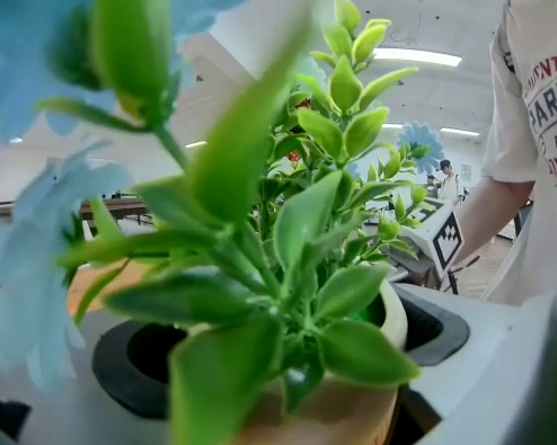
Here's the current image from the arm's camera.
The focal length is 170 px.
The photo places pixel (399, 275) at a depth of 14.6cm.
The range from the camera to pixel (440, 225) is 12.8cm.
Relative to the camera, pixel (203, 171) sits at a depth of 6.1cm.
Looking at pixel (439, 230) and pixel (208, 185), the one further back is pixel (439, 230).
The estimated depth of pixel (401, 266) from the camera is 15.2cm.
Pixel (219, 59) is at a depth of 96.0cm.
A straight line from pixel (203, 171) to pixel (440, 225) would be 20.3cm long.
The estimated distance from pixel (219, 59) to pixel (401, 266) is 165.7cm.
